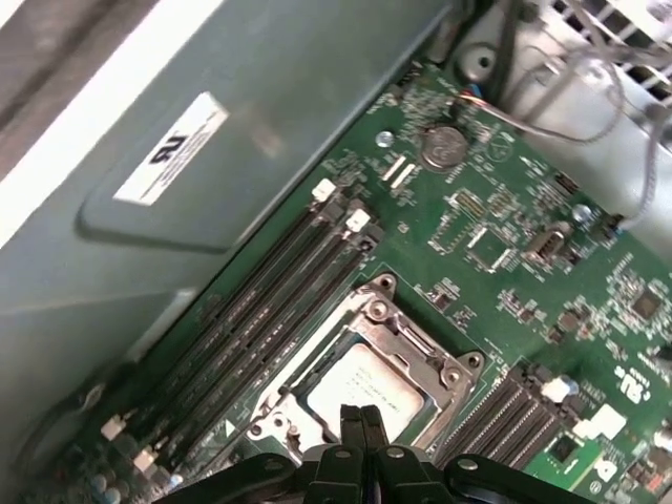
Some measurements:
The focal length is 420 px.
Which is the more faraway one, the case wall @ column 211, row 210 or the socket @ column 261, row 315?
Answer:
The socket is deeper.
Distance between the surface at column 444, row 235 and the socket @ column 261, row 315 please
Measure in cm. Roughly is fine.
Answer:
Roughly 10 cm.
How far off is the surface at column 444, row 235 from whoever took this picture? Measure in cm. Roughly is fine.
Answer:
About 20 cm from the camera.
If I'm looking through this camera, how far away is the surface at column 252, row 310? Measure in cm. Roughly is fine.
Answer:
About 20 cm from the camera.
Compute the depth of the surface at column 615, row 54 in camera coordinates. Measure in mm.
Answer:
It's about 195 mm away.
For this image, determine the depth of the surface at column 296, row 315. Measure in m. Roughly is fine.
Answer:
Around 0.20 m.
